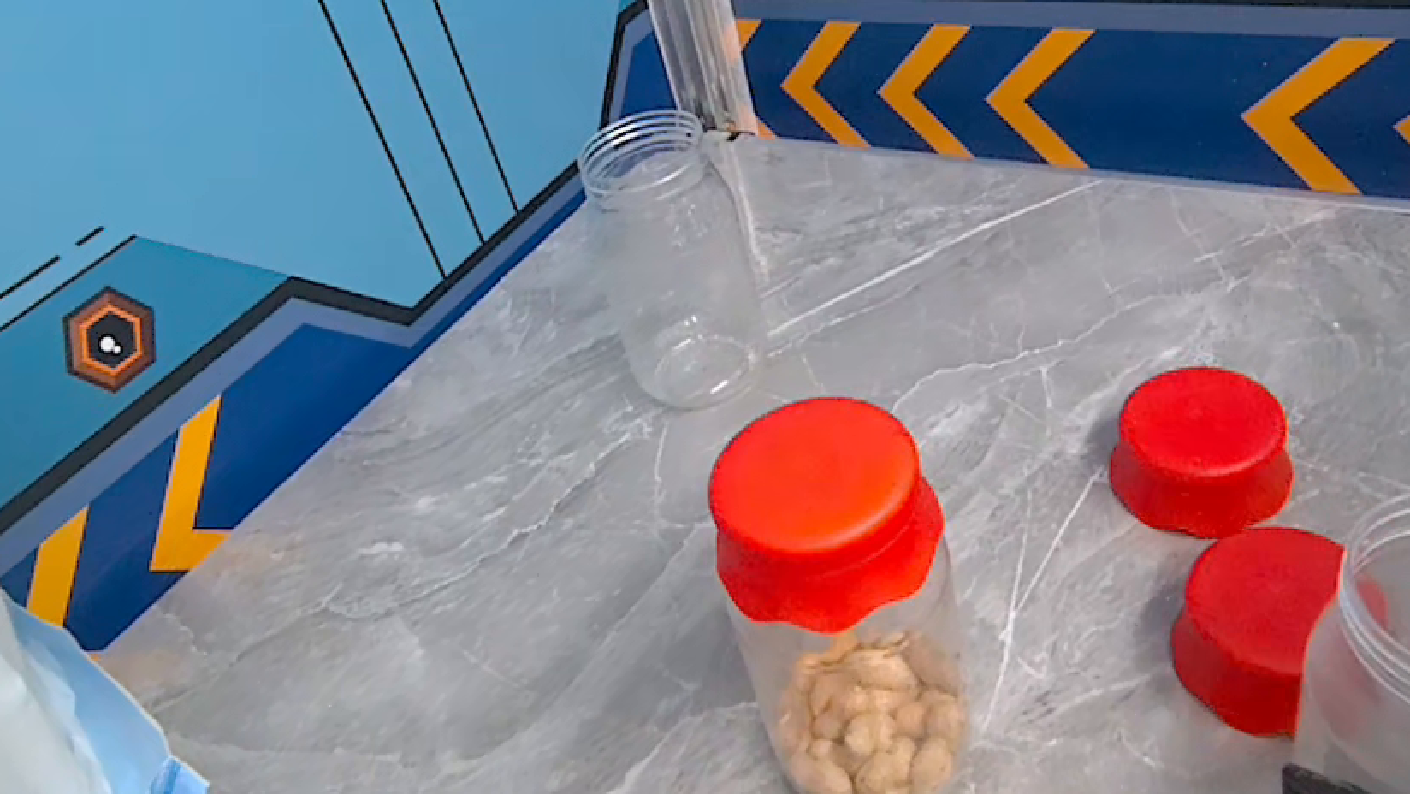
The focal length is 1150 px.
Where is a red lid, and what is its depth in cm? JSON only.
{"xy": [823, 495], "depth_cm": 33.9}
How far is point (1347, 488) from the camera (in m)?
0.472
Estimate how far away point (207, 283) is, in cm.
59.7
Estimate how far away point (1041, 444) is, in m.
0.527
